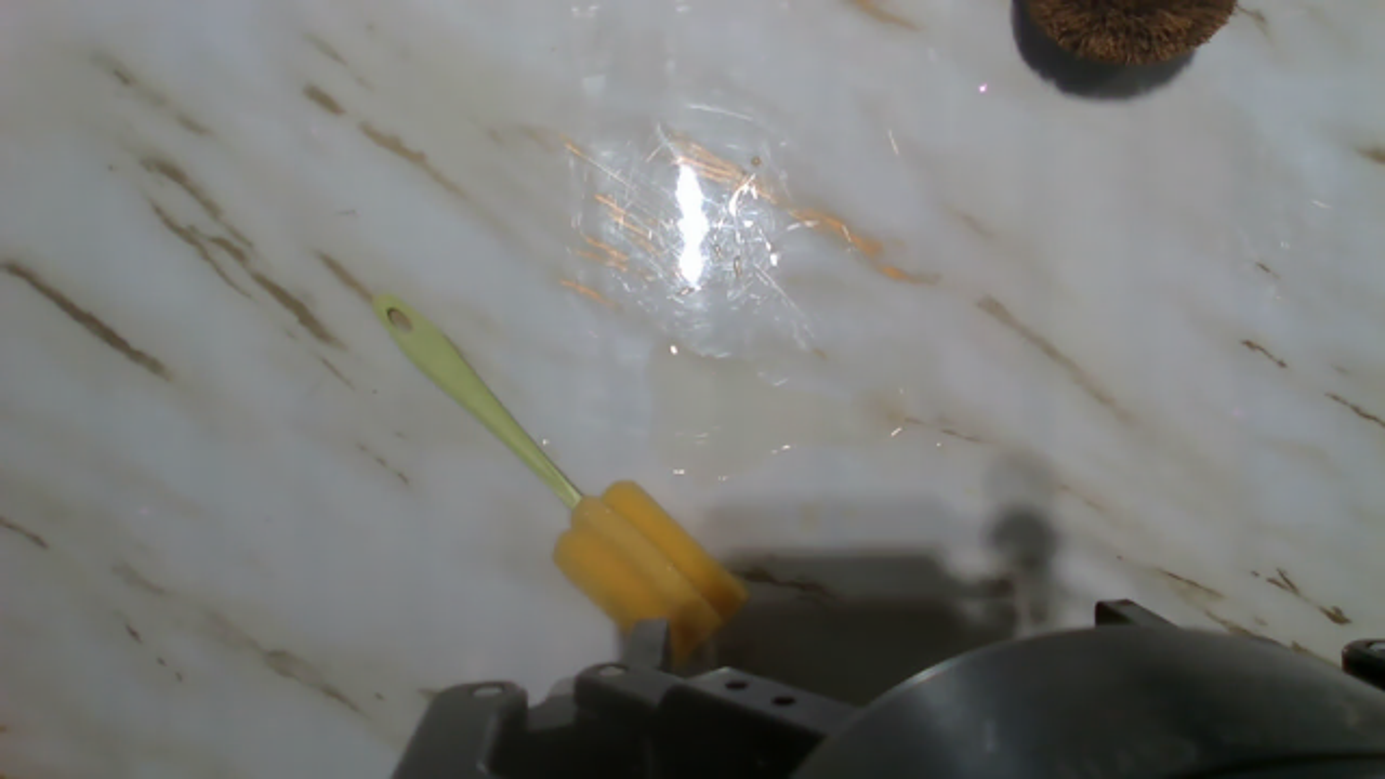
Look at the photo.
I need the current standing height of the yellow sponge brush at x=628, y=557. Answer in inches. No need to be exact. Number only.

2

